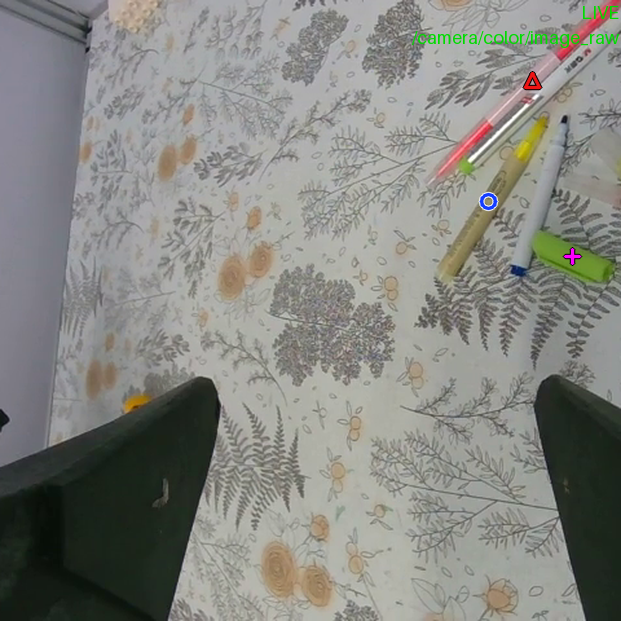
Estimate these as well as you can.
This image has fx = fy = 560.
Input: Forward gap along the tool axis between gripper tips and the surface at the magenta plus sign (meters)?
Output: 0.122
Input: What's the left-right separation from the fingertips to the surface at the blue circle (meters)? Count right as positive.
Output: 0.062
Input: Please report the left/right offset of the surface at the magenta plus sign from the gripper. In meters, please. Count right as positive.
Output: 0.098
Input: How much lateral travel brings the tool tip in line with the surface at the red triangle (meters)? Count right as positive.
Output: 0.084
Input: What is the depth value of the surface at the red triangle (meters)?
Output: 0.304
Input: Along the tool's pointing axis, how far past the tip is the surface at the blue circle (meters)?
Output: 0.169
